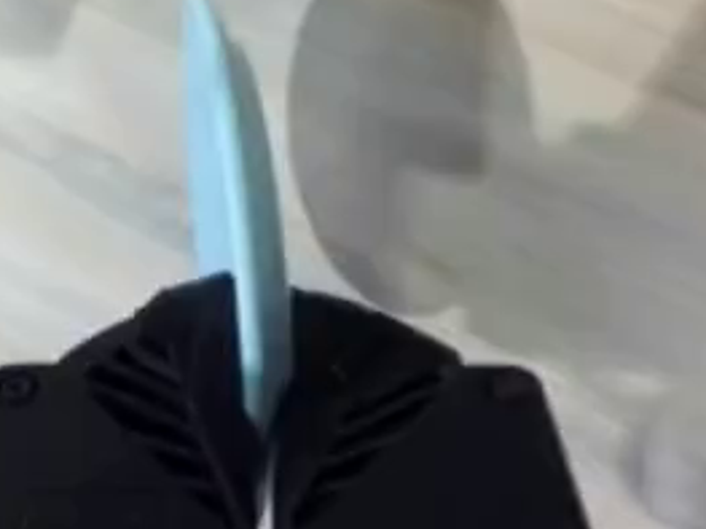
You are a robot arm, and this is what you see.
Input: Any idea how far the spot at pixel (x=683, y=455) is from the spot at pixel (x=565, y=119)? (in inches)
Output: Somewhere around 4.3 inches.
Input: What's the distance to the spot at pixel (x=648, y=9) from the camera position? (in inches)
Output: It's roughly 10.3 inches from the lens.
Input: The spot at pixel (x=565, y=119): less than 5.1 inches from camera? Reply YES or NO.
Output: NO.
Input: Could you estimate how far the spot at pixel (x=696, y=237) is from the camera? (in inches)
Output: It's roughly 11.1 inches from the lens.
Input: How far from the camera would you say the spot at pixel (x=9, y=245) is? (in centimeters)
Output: About 36.7 centimeters from the camera.
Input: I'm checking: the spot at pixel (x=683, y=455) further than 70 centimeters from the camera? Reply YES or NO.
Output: NO.
